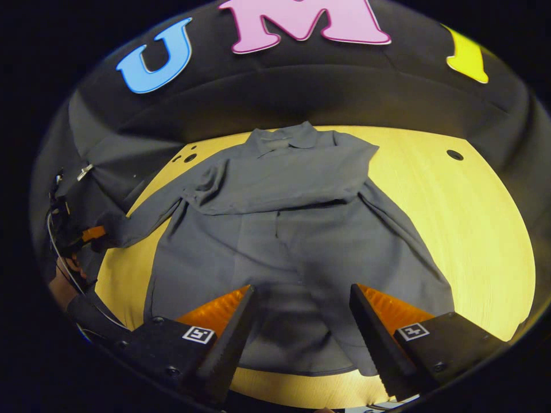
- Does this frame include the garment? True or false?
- True
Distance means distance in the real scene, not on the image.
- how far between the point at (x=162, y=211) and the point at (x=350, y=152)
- Approximately 48.5 cm
